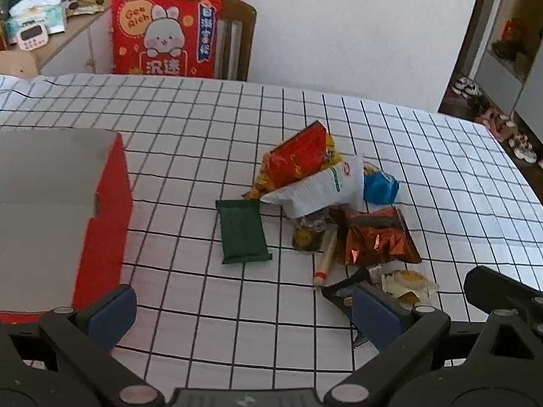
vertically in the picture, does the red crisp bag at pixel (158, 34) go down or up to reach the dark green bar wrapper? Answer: down
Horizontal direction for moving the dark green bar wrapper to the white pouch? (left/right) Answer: right
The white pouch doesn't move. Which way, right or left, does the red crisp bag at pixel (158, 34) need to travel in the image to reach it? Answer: right
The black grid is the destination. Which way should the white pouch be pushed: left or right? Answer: left
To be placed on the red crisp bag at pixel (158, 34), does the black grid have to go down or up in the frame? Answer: up
